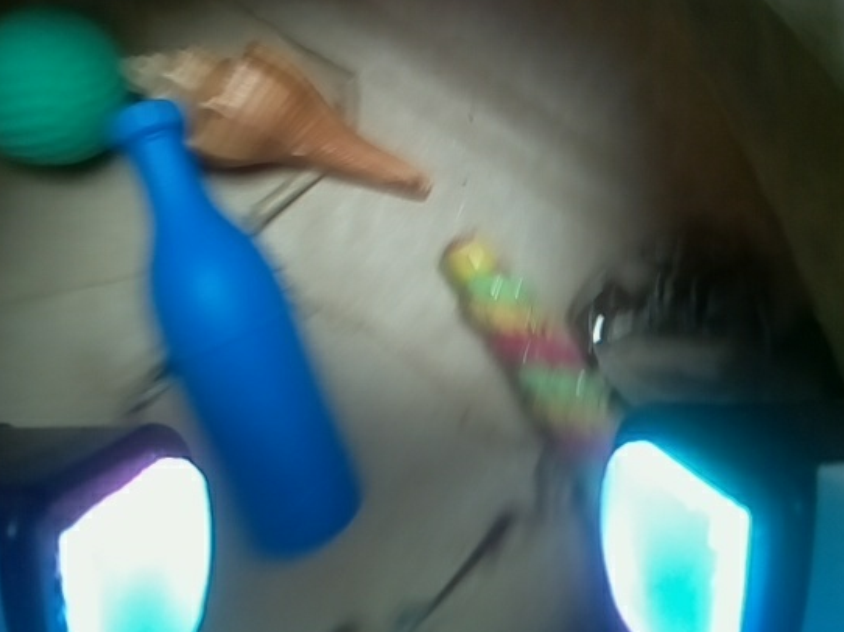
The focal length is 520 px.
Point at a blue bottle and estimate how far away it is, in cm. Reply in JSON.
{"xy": [232, 363], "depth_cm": 11.7}
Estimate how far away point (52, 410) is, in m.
0.142
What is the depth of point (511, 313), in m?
0.139
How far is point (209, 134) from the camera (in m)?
0.124
